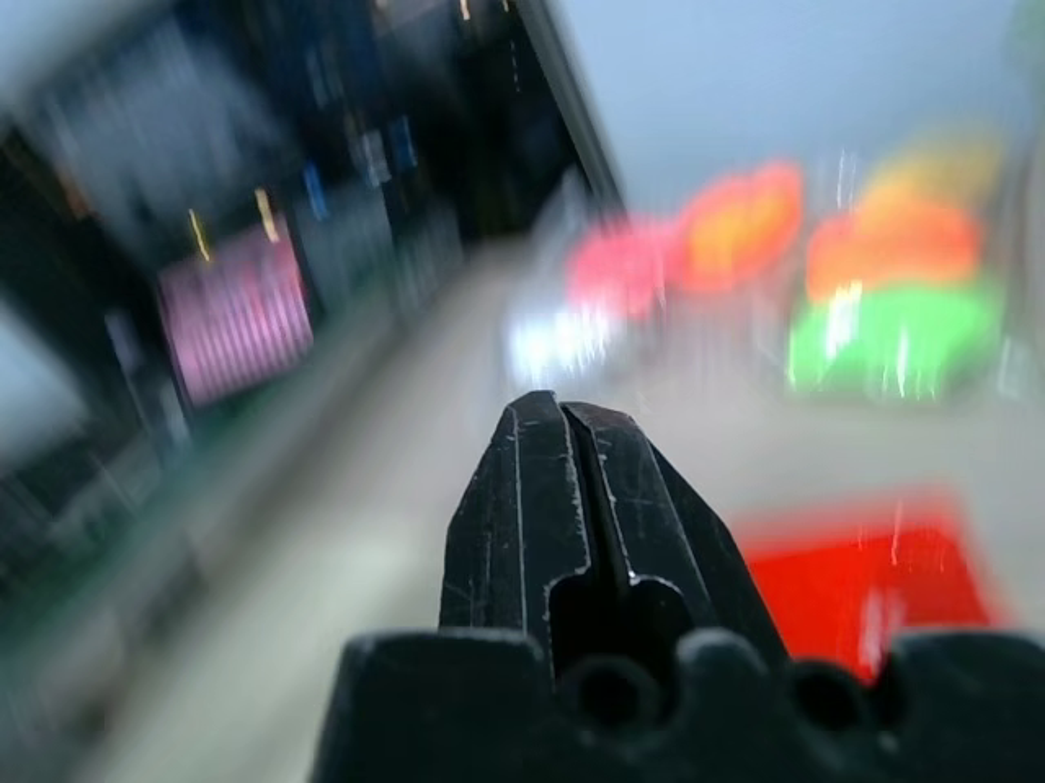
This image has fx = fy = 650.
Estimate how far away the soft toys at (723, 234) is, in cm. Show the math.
Physical size ≈ 10.1 cm
Edges: (673, 259), (802, 195)
Size in the image = √((802 − 673)² + (259 − 195)²) = 144 px
Distance from the camera = focal length × physical size ÷ size in the image = 650 × 10.1 ÷ 144 = 45.6 cm
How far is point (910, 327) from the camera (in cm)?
31.9
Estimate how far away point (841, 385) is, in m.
0.335
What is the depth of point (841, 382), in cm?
33.7
